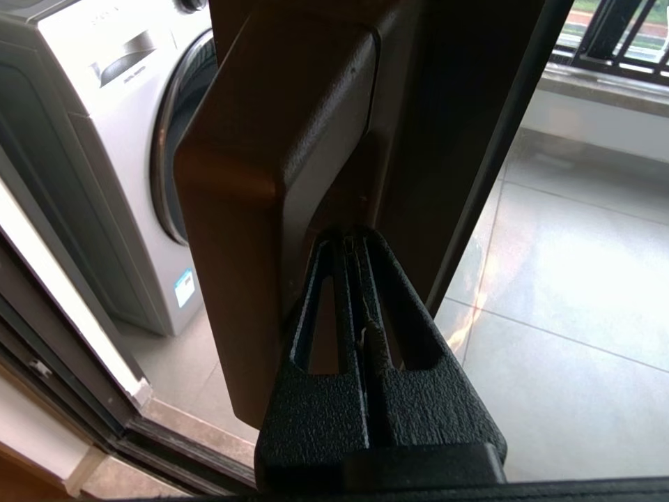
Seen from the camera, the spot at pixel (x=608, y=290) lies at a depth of 138.4 cm.
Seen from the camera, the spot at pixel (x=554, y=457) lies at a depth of 108.6 cm.
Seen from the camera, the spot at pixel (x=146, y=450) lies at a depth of 100.8 cm.
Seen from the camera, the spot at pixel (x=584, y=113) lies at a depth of 170.4 cm.
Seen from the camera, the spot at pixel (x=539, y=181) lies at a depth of 163.6 cm.
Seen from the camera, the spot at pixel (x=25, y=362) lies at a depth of 63.0 cm.
